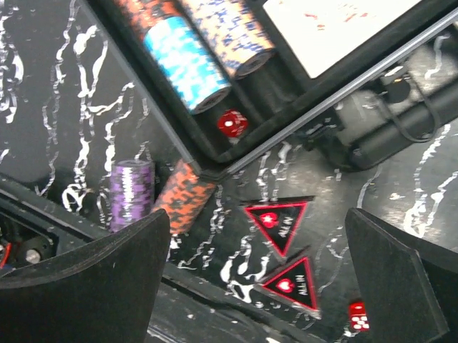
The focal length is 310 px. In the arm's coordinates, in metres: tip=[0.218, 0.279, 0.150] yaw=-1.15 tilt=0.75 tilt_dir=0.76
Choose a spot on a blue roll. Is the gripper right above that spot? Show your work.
Blue roll: pixel (176, 49)
Spot straight below the gripper: (302, 170)
Error right in the image ≈ -0.091 m
Error up in the image ≈ 0.096 m
Image right, in the arm's axes = (cos(yaw), sin(yaw)) = (cos(-1.15), sin(-1.15)) = (0.408, -0.913)
Image up, in the arm's axes = (-sin(yaw), cos(yaw)) = (0.913, 0.408)
Move = error right × image right + error up × image up = -0.091 × (0.408, -0.913) + 0.096 × (0.913, 0.408) = (0.051, 0.122) m
New position = tip + move = (0.218, 0.279) + (0.051, 0.122) = (0.269, 0.401) m
Distance to move = √(0.051² + 0.122²) = 0.132 m
Lined up (within 0.02 m)? 0.132 ≥ 0.02, so no
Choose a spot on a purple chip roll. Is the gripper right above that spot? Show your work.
Purple chip roll: pixel (132, 175)
Spot straight below the gripper: (302, 170)
Error right in the image ≈ -0.150 m
Error up in the image ≈ -0.006 m
Image right, in the arm's axes = (cos(yaw), sin(yaw)) = (cos(-1.15), sin(-1.15)) = (0.408, -0.913)
Image up, in the arm's axes = (-sin(yaw), cos(yaw)) = (0.913, 0.408)
Move = error right × image right + error up × image up = -0.150 × (0.408, -0.913) + (-0.006) × (0.913, 0.408) = (-0.067, 0.135) m
New position = tip + move = (0.218, 0.279) + (-0.067, 0.135) = (0.151, 0.414) m
Distance to move = √((-0.067)² + 0.135²) = 0.151 m
Lined up (within 0.02 m)? 0.151 ≥ 0.02, so no
